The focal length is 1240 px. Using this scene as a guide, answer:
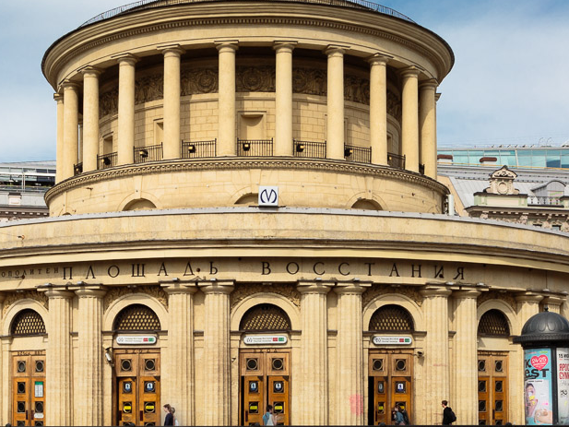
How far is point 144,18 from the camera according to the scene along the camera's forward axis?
151 feet

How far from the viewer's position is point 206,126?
154 ft

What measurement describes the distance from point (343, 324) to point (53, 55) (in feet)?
66.0

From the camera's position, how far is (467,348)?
127 ft

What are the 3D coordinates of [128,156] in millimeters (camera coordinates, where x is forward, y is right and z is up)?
(46475, -5887, 2159)

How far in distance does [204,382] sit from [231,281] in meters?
3.08

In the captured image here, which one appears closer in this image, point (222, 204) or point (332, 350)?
point (332, 350)

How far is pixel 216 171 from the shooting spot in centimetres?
4464

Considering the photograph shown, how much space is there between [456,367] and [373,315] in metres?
3.10

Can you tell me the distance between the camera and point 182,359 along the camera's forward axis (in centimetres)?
3678

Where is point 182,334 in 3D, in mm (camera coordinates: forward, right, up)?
(36816, -3048, -3592)

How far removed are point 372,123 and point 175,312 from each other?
13.4 m

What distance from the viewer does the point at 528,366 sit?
108 feet

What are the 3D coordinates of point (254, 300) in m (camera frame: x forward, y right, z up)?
(37.34, -0.89, -2.61)

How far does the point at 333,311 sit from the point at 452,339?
4.15 metres

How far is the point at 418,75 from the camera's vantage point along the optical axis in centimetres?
4969

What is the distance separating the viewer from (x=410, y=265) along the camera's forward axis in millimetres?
38057

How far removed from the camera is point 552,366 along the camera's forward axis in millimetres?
32237

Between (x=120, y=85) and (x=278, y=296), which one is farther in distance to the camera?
(x=120, y=85)

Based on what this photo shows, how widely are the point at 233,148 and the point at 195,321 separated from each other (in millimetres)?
9833
